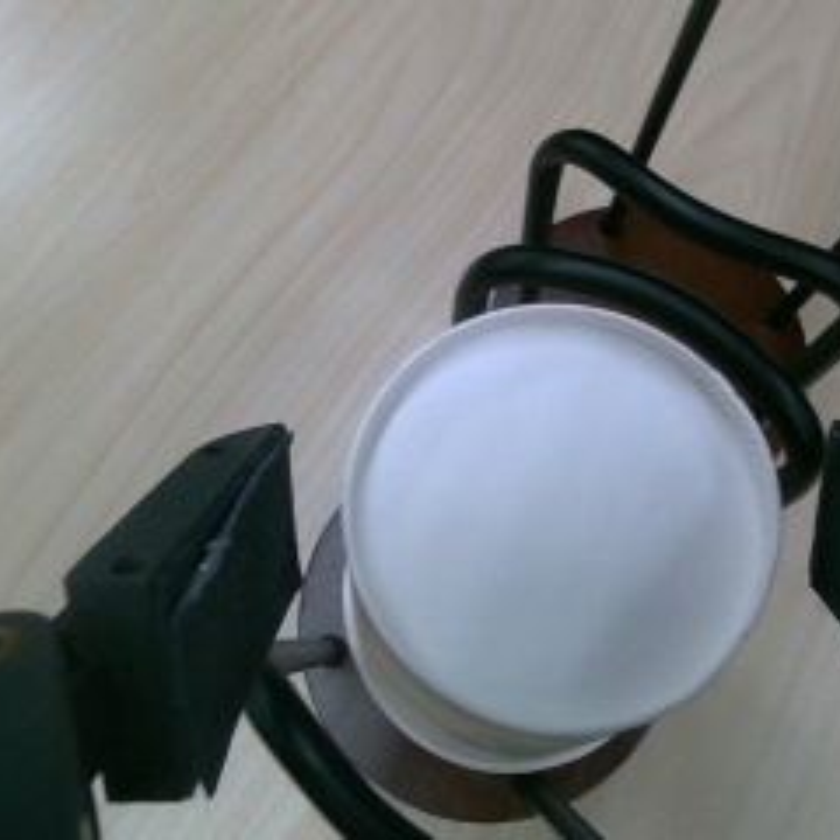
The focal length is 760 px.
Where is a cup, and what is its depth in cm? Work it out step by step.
Location: (561, 502)
Opposite edges: (348, 539), (778, 539)
Apparent size = 778 - 348 = 430 px
Physical size ≈ 5.6 cm
Distance from the camera = focal length * physical size / apparent size = 760 * 5.6 / 430 = 9.9 cm
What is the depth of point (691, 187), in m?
0.284
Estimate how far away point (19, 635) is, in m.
0.063
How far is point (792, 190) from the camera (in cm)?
28.6
